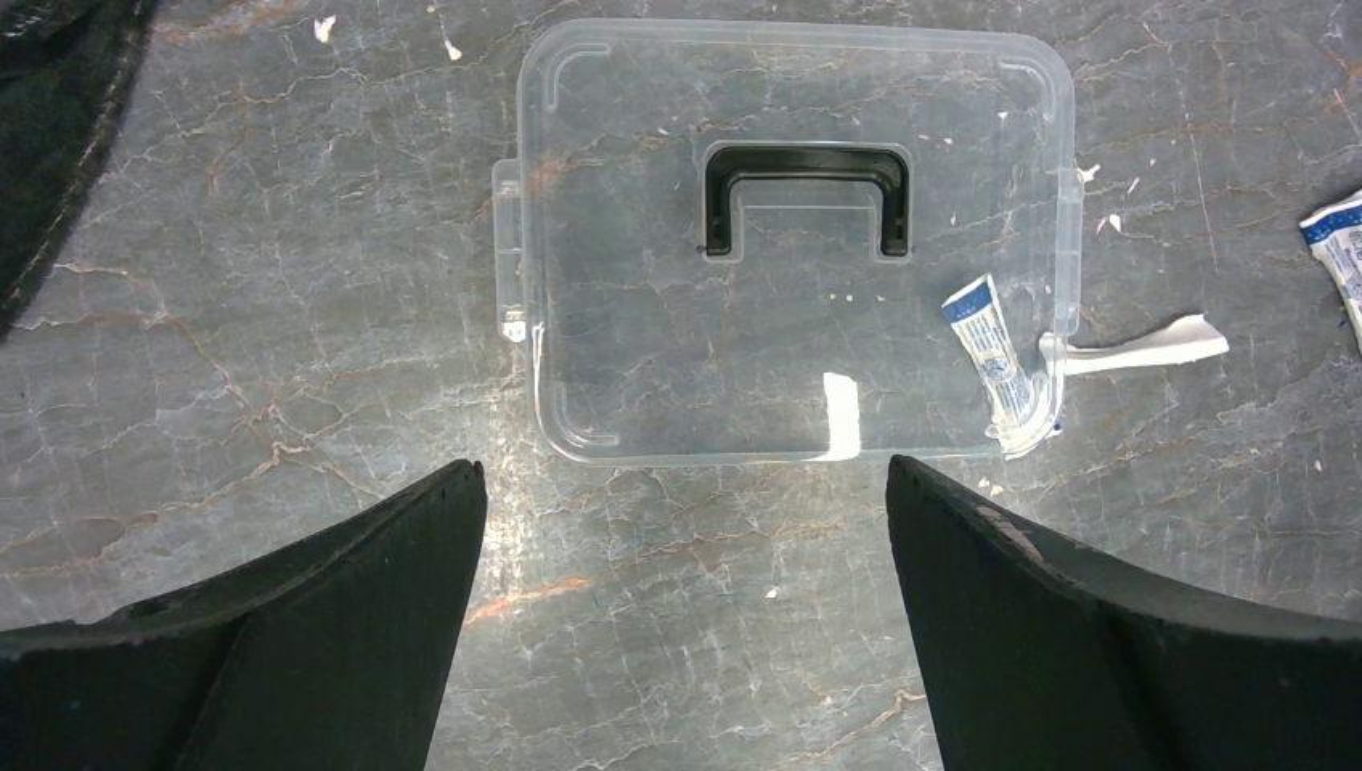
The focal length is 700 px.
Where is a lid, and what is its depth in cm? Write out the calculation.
Pixel: (739, 341)
Opposite edges: (495, 239), (1078, 251)
Size in the image = sqrt((1078 - 495)**2 + (251 - 239)**2) = 583 px
True size ~ 24.6 cm
Depth = focal length * true size / size in the image = 700 * 24.6 / 583 = 29.5 cm
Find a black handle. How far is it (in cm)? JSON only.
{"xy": [744, 161], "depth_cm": 25.8}
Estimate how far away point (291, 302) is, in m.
0.270
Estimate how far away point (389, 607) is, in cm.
10.1
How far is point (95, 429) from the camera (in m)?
0.267
